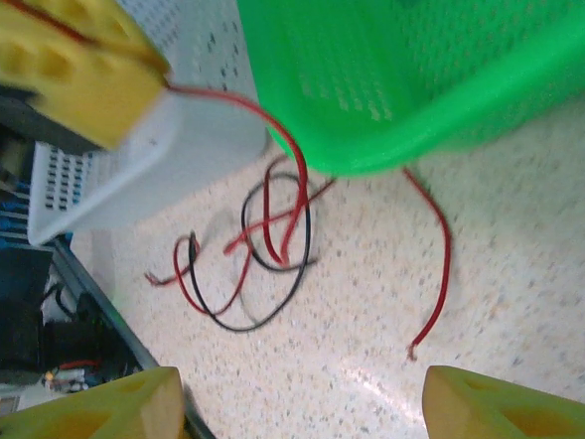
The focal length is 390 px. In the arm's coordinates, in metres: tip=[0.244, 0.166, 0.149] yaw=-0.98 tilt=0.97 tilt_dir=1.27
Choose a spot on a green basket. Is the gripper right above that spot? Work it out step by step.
Green basket: at (375, 83)
Where the gripper would land: (488, 359)
Gap right in the image ≈ -0.038 m
Gap up in the image ≈ 0.159 m
Image right, in the arm's axes = (cos(yaw), sin(yaw)) = (cos(-0.98), sin(-0.98)) = (0.557, -0.830)
Image up, in the arm's axes = (-sin(yaw), cos(yaw)) = (0.830, 0.557)
Move = gap right * image right + gap up * image up = -0.038 * (0.557, -0.830) + 0.159 * (0.830, 0.557) = (0.111, 0.120) m
Target = tip + move = (0.244, 0.166) + (0.111, 0.120) = (0.355, 0.286) m
Length of the move = sqrt(0.111^2 + 0.120^2) = 0.163 m
Lined up (within 0.02 m)? 0.163 >= 0.02, so no
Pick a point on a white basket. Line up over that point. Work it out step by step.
White basket: at (192, 141)
Where the gripper would land: (488, 359)
Gap right in the image ≈ -0.147 m
Gap up in the image ≈ 0.140 m
Image right, in the arm's axes = (cos(yaw), sin(yaw)) = (cos(-0.98), sin(-0.98)) = (0.557, -0.830)
Image up, in the arm's axes = (-sin(yaw), cos(yaw)) = (0.830, 0.557)
Move = gap right * image right + gap up * image up = -0.147 * (0.557, -0.830) + 0.140 * (0.830, 0.557) = (0.034, 0.200) m
Target = tip + move = (0.244, 0.166) + (0.034, 0.200) = (0.278, 0.366) m
Length of the move = sqrt(0.034^2 + 0.200^2) = 0.203 m
Lined up before the move (within 0.02 m)? 0.203 >= 0.02, so no
